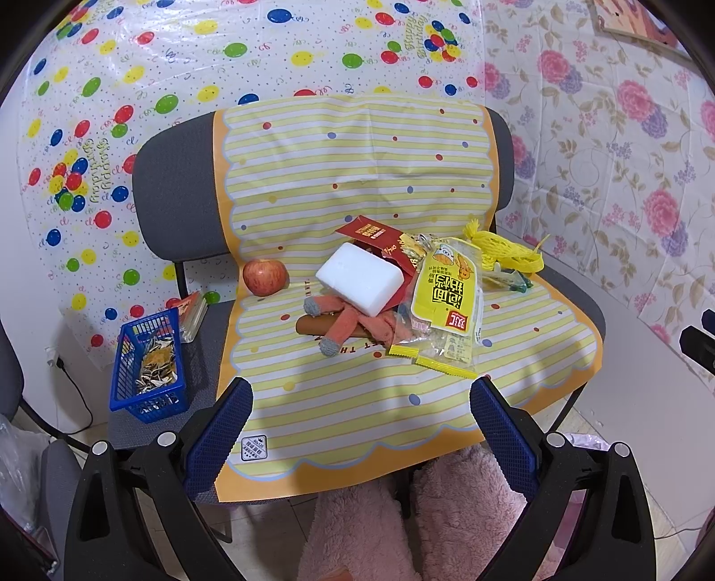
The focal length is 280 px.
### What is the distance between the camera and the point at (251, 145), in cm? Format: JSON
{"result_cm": 39.3}

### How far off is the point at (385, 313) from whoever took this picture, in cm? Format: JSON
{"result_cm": 36.0}

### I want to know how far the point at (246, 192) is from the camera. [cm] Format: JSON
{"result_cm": 41.9}

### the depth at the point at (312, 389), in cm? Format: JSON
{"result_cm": 30.1}

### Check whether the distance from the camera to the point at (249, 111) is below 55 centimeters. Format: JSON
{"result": true}

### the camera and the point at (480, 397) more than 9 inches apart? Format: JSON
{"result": false}

